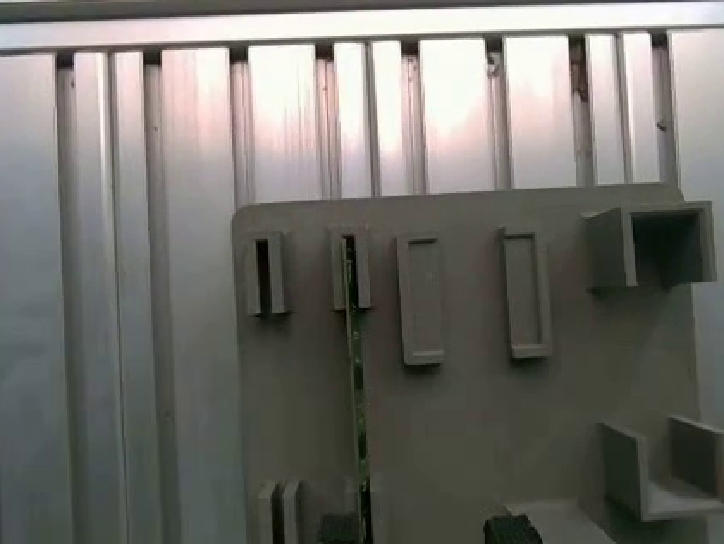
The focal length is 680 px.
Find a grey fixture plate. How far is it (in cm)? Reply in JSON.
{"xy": [492, 396], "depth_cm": 30.5}
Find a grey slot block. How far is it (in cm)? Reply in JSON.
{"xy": [690, 488], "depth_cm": 28.6}
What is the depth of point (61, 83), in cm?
31.6
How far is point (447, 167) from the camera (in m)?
0.32
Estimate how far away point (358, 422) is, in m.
0.29
